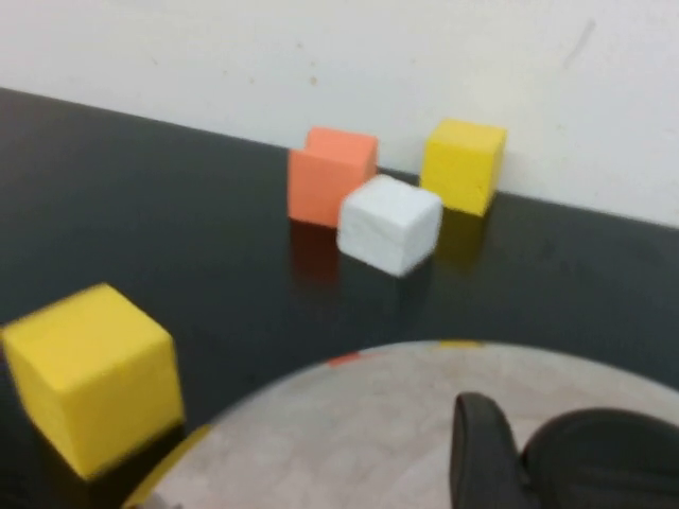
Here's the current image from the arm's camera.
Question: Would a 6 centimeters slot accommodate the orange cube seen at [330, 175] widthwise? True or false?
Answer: true

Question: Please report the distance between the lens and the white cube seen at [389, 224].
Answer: about 28.1 centimeters

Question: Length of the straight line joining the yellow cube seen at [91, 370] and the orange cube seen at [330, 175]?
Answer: about 16.4 centimeters

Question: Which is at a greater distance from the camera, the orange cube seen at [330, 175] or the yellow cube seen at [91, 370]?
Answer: the orange cube

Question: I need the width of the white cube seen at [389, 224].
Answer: about 4.9 centimeters

